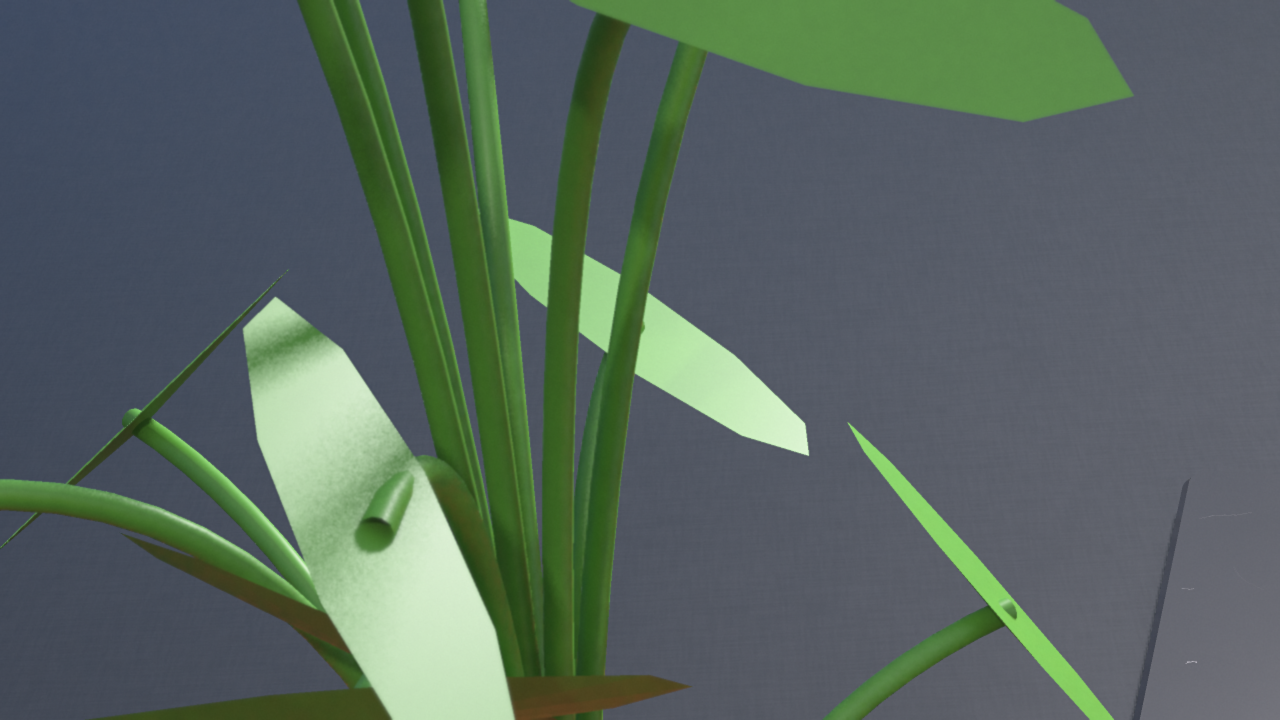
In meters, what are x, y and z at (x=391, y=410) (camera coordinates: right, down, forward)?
(-0.083, 0.017, 1.019)

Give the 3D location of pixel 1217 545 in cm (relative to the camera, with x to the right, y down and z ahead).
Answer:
(16.4, 5.3, 87.1)

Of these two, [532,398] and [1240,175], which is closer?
[532,398]

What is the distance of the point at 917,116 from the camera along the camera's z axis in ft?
4.098

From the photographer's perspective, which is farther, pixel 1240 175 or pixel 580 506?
pixel 1240 175

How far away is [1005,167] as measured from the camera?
1190mm

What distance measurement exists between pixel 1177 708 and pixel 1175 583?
0.068 meters

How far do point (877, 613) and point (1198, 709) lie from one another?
11.3cm

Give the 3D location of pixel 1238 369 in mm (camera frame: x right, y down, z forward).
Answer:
(196, 3, 1006)

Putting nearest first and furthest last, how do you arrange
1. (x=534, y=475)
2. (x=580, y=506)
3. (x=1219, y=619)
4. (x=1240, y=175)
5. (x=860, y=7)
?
(x=860, y=7) → (x=580, y=506) → (x=1219, y=619) → (x=534, y=475) → (x=1240, y=175)

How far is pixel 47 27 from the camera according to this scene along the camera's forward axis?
1.437 m

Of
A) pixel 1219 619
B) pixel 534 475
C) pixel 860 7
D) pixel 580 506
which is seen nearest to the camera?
pixel 860 7

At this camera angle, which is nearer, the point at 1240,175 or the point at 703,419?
the point at 703,419

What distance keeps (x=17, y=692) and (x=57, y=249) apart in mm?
344

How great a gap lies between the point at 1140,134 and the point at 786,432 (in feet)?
2.636

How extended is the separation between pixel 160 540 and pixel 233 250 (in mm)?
776

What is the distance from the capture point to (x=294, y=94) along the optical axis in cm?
132.5

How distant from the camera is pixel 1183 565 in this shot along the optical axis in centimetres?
86.1

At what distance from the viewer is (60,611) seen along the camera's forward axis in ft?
2.966

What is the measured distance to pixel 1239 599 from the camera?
0.841 m

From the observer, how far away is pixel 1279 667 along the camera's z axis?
80.7 centimetres

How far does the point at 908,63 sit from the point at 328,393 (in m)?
0.086

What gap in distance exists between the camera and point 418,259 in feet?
1.261
